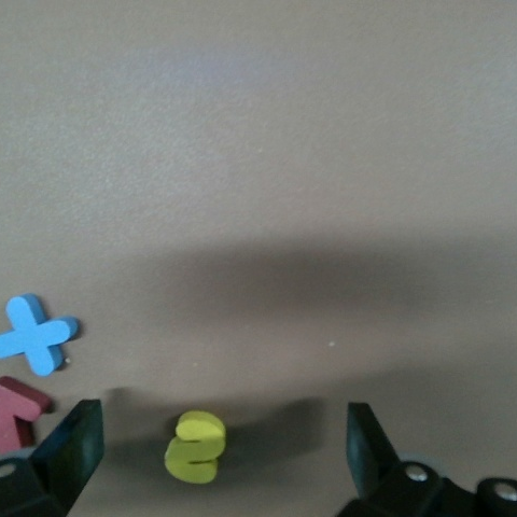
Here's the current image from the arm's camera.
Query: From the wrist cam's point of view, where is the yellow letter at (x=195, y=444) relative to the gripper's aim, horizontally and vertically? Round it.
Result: Left 1 cm and down 1 cm.
